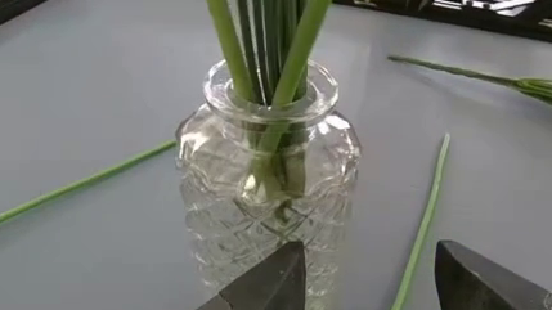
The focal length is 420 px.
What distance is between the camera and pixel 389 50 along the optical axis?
42.4 centimetres

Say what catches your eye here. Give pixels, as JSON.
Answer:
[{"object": "clear cut-glass vase", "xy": [266, 198]}]

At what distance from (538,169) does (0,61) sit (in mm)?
436

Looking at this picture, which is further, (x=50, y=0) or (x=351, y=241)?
(x=50, y=0)

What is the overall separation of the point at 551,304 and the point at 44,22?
0.478 m

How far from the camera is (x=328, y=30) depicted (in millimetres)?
454

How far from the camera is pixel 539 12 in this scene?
44.5cm

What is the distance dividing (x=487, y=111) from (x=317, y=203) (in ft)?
0.946

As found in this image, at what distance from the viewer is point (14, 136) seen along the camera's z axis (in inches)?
11.97

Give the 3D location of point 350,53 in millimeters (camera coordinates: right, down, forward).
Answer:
(75, -100, 415)

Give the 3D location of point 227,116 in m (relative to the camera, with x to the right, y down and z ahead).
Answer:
(-0.013, -0.010, 0.118)

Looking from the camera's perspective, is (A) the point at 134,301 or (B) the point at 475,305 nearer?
(B) the point at 475,305

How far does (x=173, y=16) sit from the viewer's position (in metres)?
0.461

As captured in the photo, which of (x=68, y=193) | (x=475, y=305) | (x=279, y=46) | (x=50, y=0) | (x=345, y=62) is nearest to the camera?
(x=475, y=305)

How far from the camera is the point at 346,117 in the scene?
33.2 cm

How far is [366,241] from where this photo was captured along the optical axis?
23.8 cm

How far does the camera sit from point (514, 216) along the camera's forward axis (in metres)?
0.253

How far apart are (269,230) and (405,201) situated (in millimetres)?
163
